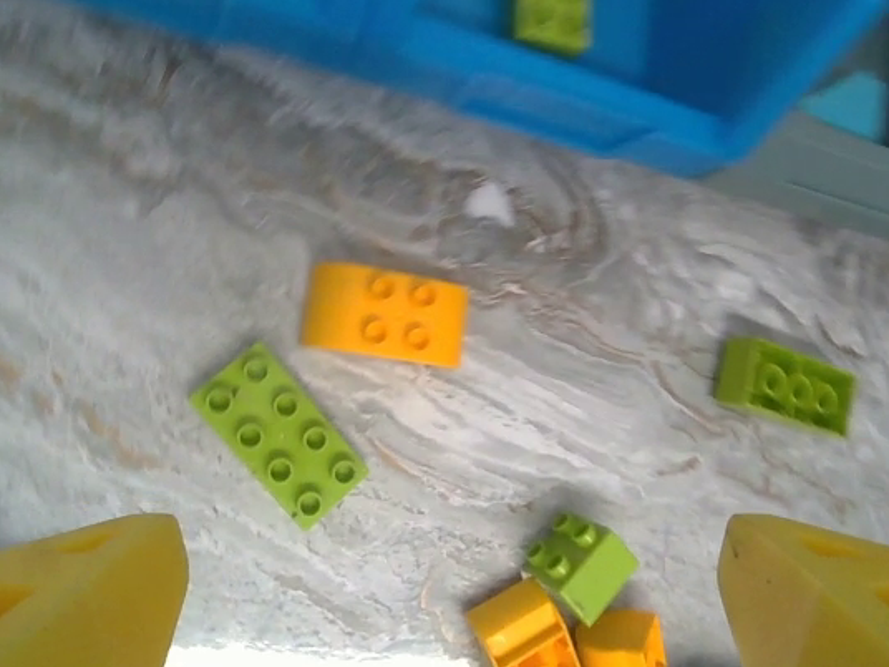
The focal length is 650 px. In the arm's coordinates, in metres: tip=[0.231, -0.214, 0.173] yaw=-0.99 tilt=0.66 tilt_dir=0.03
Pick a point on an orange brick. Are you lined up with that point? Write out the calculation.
Orange brick: at (362, 309)
Going straight down, the gripper lands at: (294, 446)
Error right in the image ≈ 0.022 m
Error up in the image ≈ 0.049 m
Image right, in the arm's axes = (cos(yaw), sin(yaw)) = (cos(-0.99), sin(-0.99)) = (0.549, -0.836)
Image up, in the arm's axes = (-sin(yaw), cos(yaw)) = (0.836, 0.549)
Move = error right × image right + error up × image up = 0.022 × (0.549, -0.836) + 0.049 × (0.836, 0.549) = (0.053, 0.009) m
Goal = tip + move = (0.231, -0.214) + (0.053, 0.009) = (0.284, -0.205) m
Length of the move = √(0.053² + 0.009²) = 0.054 m
Lined up (within 0.02 m)? 0.054 ≥ 0.02, so no
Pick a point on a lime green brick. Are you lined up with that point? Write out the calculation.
Lime green brick: at (256, 405)
Going straight down, the gripper lands at: (294, 446)
Error right in the image ≈ -0.014 m
Error up in the image ≈ 0.015 m
Image right, in the arm's axes = (cos(yaw), sin(yaw)) = (cos(-0.99), sin(-0.99)) = (0.549, -0.836)
Image up, in the arm's axes = (-sin(yaw), cos(yaw)) = (0.836, 0.549)
Move = error right × image right + error up × image up = -0.014 × (0.549, -0.836) + 0.015 × (0.836, 0.549) = (0.005, 0.020) m
Goal = tip + move = (0.231, -0.214) + (0.005, 0.020) = (0.236, -0.194) m
Length of the move = √(0.005² + 0.020²) = 0.021 m
Lined up (within 0.02 m)? 0.021 ≥ 0.02, so no
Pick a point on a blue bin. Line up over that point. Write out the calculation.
Blue bin: at (727, 5)
Going straight down, the gripper lands at: (294, 446)
Error right in the image ≈ 0.163 m
Error up in the image ≈ 0.174 m
Image right, in the arm's axes = (cos(yaw), sin(yaw)) = (cos(-0.99), sin(-0.99)) = (0.549, -0.836)
Image up, in the arm's axes = (-sin(yaw), cos(yaw)) = (0.836, 0.549)
Move = error right × image right + error up × image up = 0.163 × (0.549, -0.836) + 0.174 × (0.836, 0.549) = (0.235, -0.041) m
Goal = tip + move = (0.231, -0.214) + (0.235, -0.041) = (0.466, -0.255) m
Length of the move = √(0.235² + (-0.041)²) = 0.239 m
Lined up before the move (within 0.02 m)? 0.239 ≥ 0.02, so no
